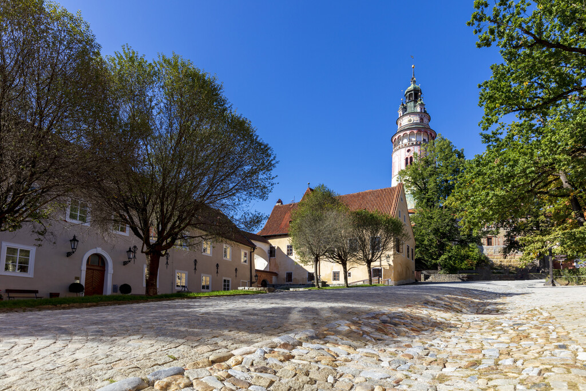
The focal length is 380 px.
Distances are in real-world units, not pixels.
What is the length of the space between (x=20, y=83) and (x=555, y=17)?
16526 mm

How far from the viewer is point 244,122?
61.7ft

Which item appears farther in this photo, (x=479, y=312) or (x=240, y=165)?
(x=240, y=165)

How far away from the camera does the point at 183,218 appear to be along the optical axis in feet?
57.1

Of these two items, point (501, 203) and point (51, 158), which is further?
point (501, 203)

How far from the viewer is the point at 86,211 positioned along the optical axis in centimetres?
1780

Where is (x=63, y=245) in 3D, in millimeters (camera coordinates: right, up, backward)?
(-11382, -2466, -18969)

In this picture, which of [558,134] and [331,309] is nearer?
[331,309]

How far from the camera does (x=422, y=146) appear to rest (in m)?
50.0

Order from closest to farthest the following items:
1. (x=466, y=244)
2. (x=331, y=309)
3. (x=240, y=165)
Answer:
(x=331, y=309)
(x=240, y=165)
(x=466, y=244)

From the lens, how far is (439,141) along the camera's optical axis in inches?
1886

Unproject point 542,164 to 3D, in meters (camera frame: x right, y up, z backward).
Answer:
(8.88, 1.12, -13.61)

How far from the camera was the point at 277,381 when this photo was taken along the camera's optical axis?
186 inches

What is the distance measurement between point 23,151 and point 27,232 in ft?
27.2

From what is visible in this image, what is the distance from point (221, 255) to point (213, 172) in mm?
16472

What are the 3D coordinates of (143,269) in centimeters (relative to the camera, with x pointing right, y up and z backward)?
(-930, -464, -2388)

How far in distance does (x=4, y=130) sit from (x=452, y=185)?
43.9 m

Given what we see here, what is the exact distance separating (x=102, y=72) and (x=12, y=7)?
137 inches

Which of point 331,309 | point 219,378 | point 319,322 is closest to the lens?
point 219,378

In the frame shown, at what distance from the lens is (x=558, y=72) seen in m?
13.1

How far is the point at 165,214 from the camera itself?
17.4 m

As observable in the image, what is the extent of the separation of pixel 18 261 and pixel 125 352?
15.3 meters

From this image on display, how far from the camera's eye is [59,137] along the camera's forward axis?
1194cm
